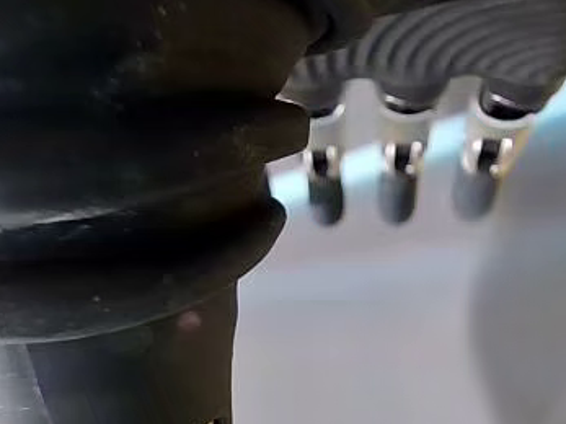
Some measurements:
The camera sees point (260, 225) at a depth of 7.1 cm.
From the viewpoint of this photo, point (250, 176) is 6.9 cm away.
Straight-line distance, point (521, 77) to point (260, 225): 7.1 cm.
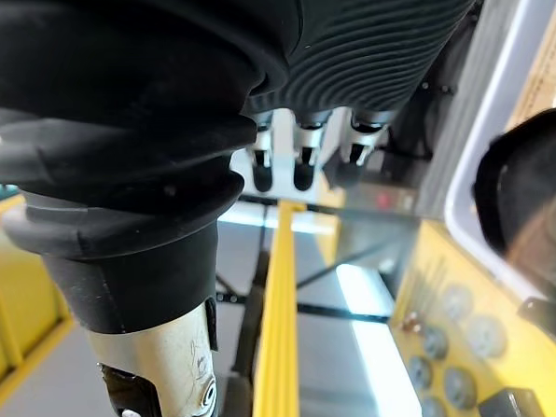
The camera sees point (532, 29) at a depth of 32.2 cm.
From the viewpoint of this photo, point (198, 345) is 7.6 cm away.
Straight-line distance, point (497, 372) to point (39, 138): 83.4 cm.
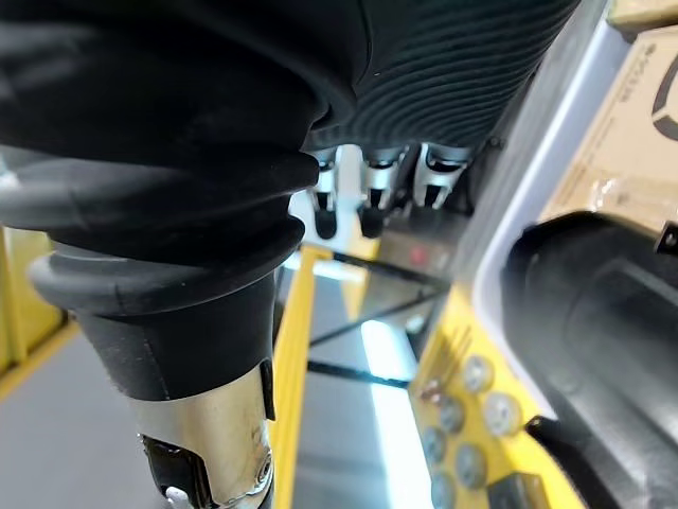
The camera sees point (214, 321) at a depth of 6.2 cm.
From the viewpoint of this photo, point (460, 432) is 85.2 cm away.
Straight-line distance, point (375, 193) to point (256, 257): 10.8 cm.
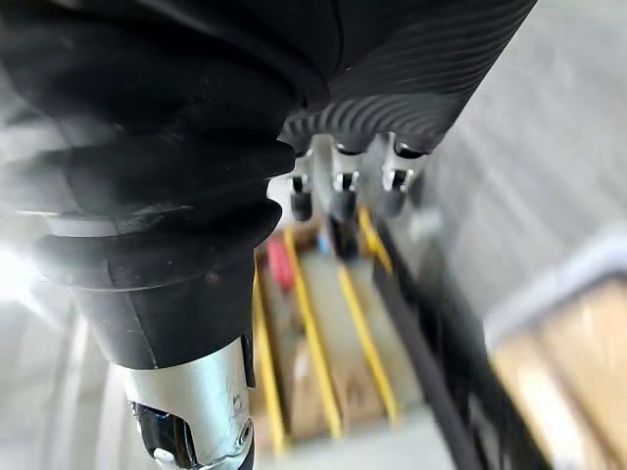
The camera sees point (242, 156) at a depth of 5.6 cm.
From the viewpoint of this photo, point (553, 158) is 92.0 cm away.
Straight-line distance, point (553, 158) to point (477, 51): 114.4 cm.
